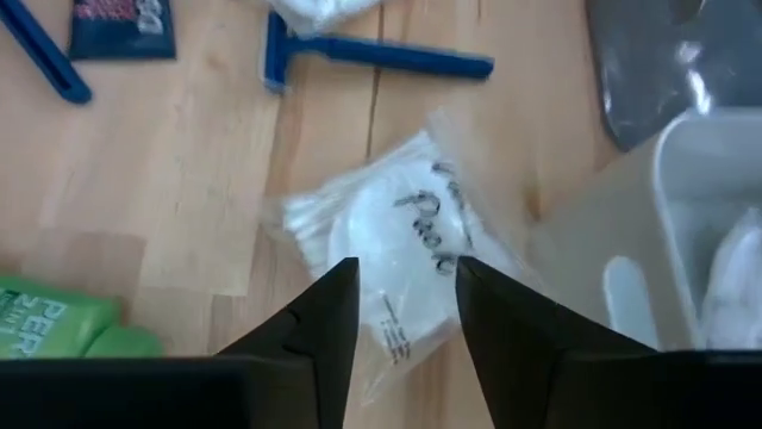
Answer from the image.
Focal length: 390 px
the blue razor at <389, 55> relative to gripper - 6mm to the left, then 61mm up, then 110mm forward
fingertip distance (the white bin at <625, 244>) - 79mm
